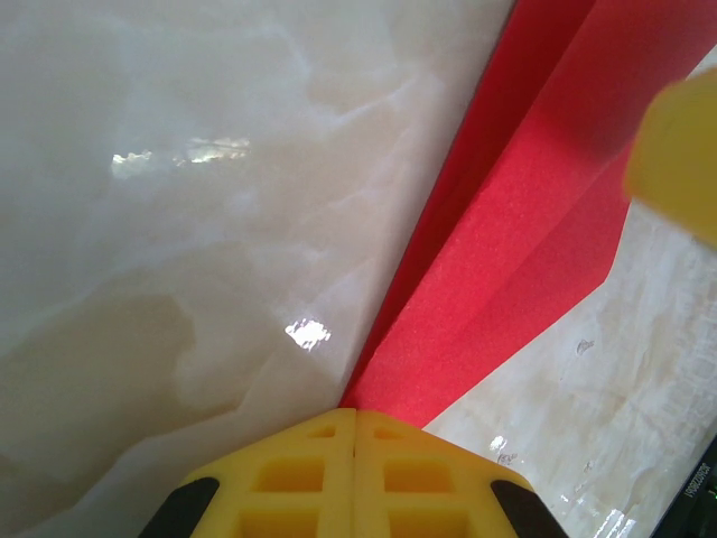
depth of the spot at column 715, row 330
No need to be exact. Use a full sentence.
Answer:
Along the camera's viewing axis, the spot at column 715, row 330 is 12 in out.
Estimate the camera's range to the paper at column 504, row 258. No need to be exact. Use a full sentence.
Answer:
The z-distance from the camera to the paper at column 504, row 258 is 4 in.
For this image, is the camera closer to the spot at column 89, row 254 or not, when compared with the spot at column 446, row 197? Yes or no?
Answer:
Yes
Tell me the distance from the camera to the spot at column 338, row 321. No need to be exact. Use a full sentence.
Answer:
The estimated depth of the spot at column 338, row 321 from the camera is 3 in.
